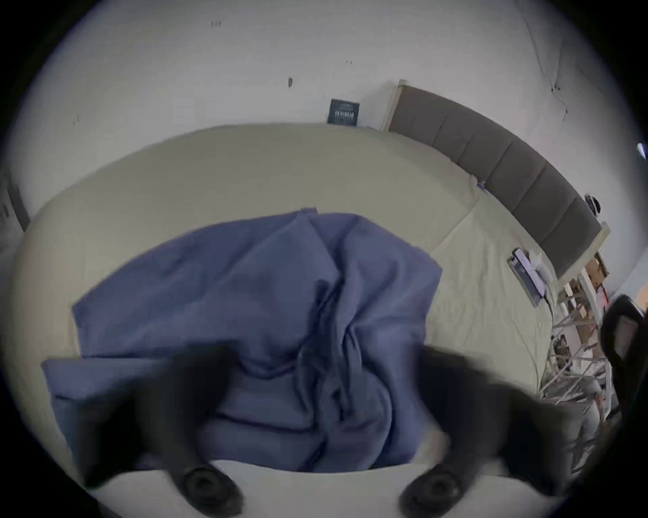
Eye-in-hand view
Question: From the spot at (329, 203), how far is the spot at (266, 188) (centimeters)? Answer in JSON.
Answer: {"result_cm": 10}

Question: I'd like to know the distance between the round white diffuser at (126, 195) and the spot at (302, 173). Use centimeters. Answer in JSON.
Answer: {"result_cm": null}

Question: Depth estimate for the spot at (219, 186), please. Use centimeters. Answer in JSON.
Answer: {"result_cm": 27}

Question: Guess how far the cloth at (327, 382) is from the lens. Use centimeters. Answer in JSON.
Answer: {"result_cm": 9}

